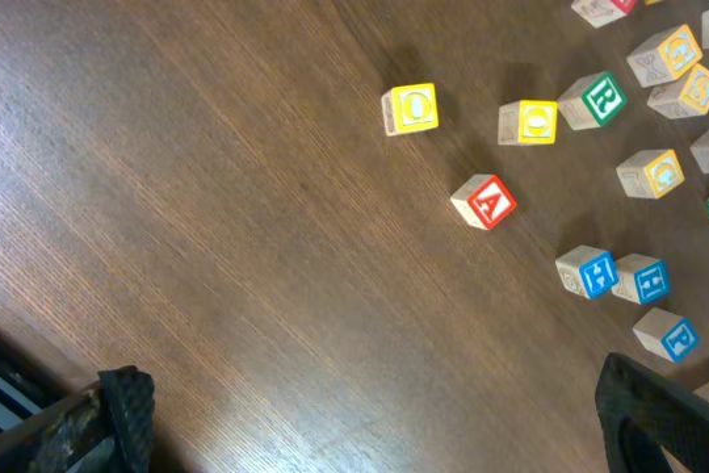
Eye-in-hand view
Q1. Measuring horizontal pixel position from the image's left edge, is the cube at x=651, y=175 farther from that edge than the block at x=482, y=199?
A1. yes

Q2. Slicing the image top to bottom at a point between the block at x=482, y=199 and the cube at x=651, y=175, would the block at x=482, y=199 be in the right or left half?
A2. left

